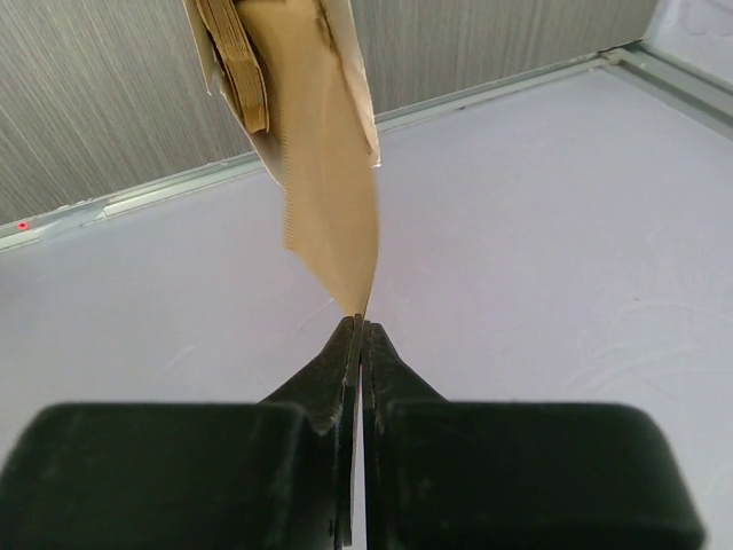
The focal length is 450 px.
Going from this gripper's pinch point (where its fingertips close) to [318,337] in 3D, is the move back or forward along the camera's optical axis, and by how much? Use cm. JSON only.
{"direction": "forward", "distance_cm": 15.7}

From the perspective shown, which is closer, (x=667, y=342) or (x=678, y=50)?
(x=667, y=342)

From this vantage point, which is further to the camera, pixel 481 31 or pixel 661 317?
pixel 481 31

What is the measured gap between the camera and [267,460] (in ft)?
0.105

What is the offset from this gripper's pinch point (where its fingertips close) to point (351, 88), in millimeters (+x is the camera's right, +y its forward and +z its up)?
(-6, 68, 108)

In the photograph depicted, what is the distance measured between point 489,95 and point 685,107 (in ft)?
0.643

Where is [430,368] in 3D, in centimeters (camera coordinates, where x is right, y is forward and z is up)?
(3.9, 28.7, -6.0)

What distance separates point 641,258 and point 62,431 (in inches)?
14.86

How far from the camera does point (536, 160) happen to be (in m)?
0.410

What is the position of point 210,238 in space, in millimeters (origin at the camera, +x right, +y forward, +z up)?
(-131, 370, 30)

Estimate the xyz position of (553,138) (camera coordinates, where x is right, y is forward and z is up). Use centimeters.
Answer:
(17.9, 43.1, 13.2)

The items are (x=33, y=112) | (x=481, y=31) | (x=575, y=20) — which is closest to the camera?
(x=33, y=112)

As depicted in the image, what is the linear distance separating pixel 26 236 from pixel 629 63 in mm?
617

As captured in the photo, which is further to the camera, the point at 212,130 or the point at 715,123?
the point at 715,123

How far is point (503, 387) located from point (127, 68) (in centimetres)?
30.9

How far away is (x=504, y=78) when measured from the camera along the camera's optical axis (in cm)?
41.9

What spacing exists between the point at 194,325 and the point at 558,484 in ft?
1.046

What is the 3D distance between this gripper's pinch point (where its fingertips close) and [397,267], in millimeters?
194

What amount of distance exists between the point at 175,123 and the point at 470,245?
0.236 meters

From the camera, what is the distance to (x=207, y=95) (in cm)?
31.5

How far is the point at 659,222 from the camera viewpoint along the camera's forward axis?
35.4cm

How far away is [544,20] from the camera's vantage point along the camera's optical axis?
0.391 m

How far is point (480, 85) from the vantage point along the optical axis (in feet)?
1.349

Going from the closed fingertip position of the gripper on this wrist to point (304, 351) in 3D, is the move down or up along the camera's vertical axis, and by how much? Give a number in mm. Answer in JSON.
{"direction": "down", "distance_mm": 33}

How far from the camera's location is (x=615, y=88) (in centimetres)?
47.4

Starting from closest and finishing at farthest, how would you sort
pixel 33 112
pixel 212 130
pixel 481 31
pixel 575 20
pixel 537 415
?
pixel 537 415 → pixel 33 112 → pixel 212 130 → pixel 481 31 → pixel 575 20

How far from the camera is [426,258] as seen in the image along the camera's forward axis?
0.345 meters
